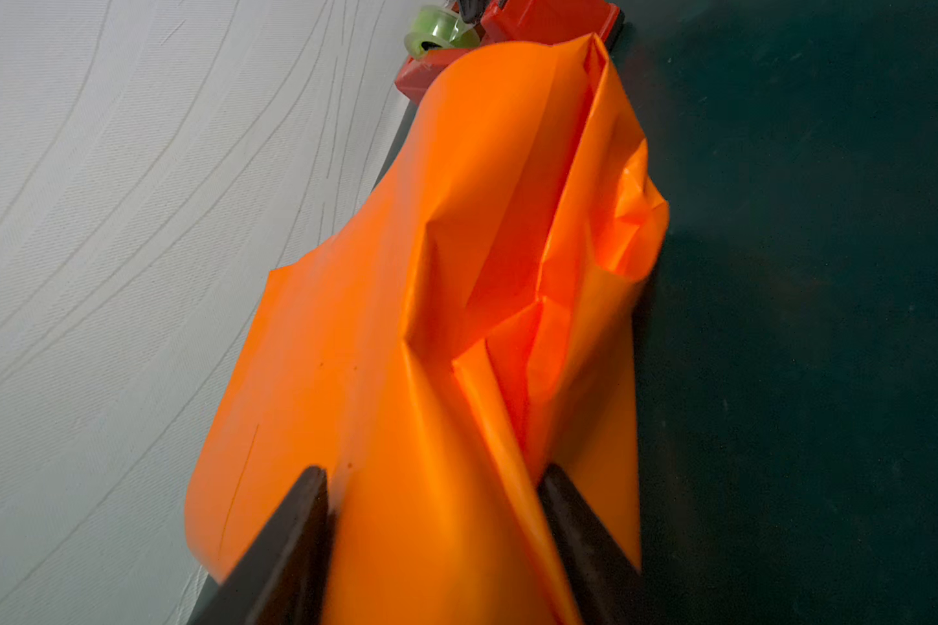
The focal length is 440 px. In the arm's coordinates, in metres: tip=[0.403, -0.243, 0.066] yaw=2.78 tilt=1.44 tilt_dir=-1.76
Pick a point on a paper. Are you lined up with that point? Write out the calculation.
Paper: at (456, 310)
Going straight down, the gripper lands at: (602, 559)
Error right in the image ≈ 0.038 m (as if seen from straight overhead; perspective puts the point's pixel left of the landing spot)
Error up in the image ≈ 0.010 m
Image right, in the arm's axes = (cos(yaw), sin(yaw)) = (cos(2.78), sin(2.78)) = (-0.935, 0.354)
Image up, in the arm's axes = (-sin(yaw), cos(yaw)) = (-0.354, -0.935)
Move = error right · image right + error up · image up = 0.038 · (-0.935, 0.354) + 0.010 · (-0.354, -0.935) = (-0.039, 0.004) m
Target = tip + move = (0.403, -0.243) + (-0.039, 0.004) = (0.364, -0.239) m
Length of the move = √((-0.039)² + 0.004²) = 0.039 m
Lined up (within 0.02 m)? 0.039 ≥ 0.02, so no
